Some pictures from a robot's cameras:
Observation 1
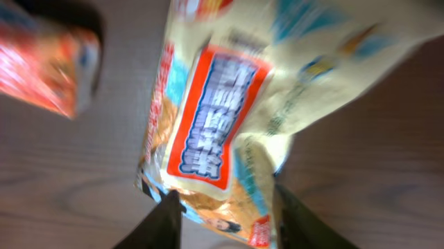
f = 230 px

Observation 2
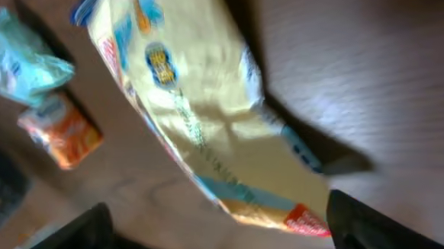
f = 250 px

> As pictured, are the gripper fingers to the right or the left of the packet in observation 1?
Right.
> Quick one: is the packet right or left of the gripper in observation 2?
Left.
